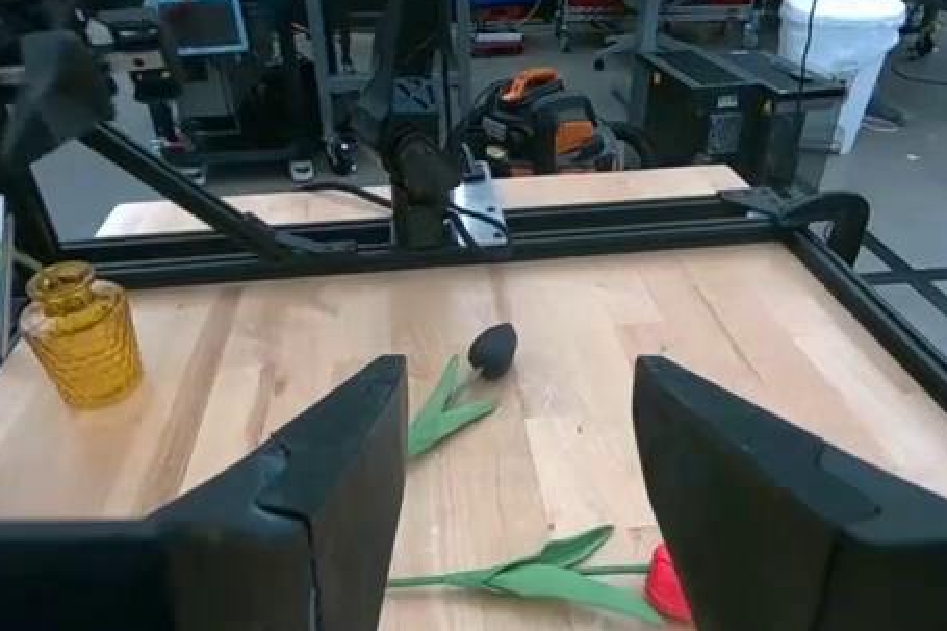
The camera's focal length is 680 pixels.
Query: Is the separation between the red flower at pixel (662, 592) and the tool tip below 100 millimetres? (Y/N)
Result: N.
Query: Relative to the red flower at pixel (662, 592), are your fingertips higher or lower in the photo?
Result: Higher.
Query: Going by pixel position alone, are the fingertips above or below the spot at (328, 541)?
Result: Above.
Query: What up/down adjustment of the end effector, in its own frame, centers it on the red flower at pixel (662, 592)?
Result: 229 millimetres down.
